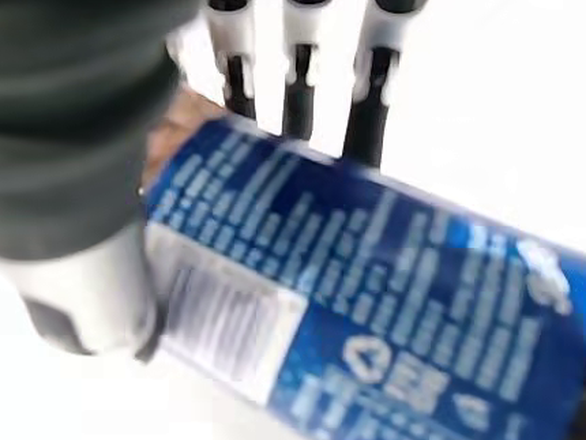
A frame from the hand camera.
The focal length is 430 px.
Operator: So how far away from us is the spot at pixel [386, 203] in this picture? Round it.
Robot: approx. 9 cm
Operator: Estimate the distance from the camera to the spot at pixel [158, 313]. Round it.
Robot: approx. 10 cm
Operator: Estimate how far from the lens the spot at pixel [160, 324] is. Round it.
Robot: approx. 10 cm
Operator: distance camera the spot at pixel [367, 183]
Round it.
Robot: approx. 10 cm
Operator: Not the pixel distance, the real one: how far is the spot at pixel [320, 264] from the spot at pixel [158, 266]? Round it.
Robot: approx. 4 cm
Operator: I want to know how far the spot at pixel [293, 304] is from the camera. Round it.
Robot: approx. 8 cm
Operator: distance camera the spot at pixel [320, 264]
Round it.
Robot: approx. 9 cm
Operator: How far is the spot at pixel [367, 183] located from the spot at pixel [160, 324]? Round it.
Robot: approx. 6 cm
